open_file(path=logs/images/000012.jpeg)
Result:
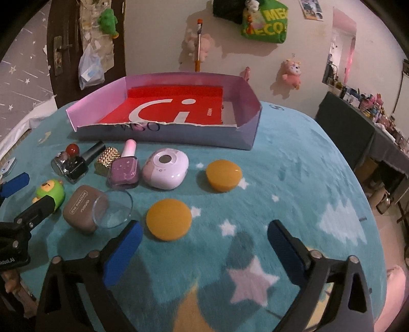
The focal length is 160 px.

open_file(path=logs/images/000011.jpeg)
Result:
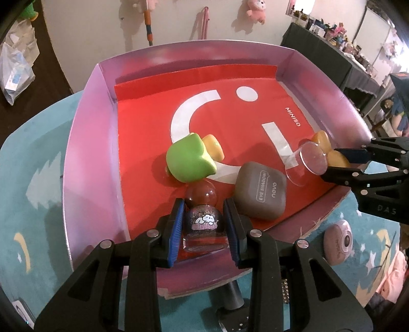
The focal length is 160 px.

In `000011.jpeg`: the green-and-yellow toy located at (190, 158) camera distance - 11.9 cm
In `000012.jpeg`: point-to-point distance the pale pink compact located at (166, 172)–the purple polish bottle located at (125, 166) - 5.1 cm
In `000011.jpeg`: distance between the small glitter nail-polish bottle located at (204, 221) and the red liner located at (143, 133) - 12.0 cm
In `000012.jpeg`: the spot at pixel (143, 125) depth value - 18.4 cm
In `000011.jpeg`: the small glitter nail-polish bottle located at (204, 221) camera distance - 9.5 cm
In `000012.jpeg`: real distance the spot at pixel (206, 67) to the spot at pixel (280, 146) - 114.5 cm
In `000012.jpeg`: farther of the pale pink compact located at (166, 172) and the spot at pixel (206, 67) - the spot at pixel (206, 67)
